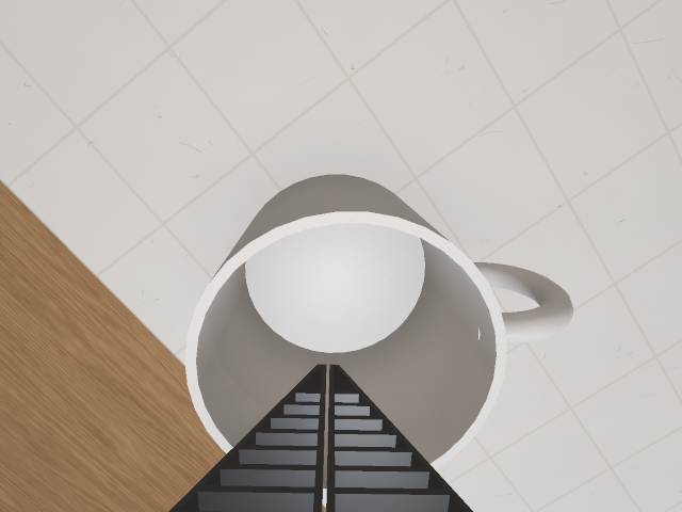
1. Along the viewing direction, how far away is the mug @ 359,317? Answer in a sentence.
I'd say 206 millimetres.
2. Need the farther of the point at 58,38 and the point at 93,269 from the camera. Answer in a sentence.
The point at 93,269 sits farther back.
3. Judging from the image, how far is the point at 58,38 from the mug @ 359,317? Tell me briefly.
About 171 millimetres.
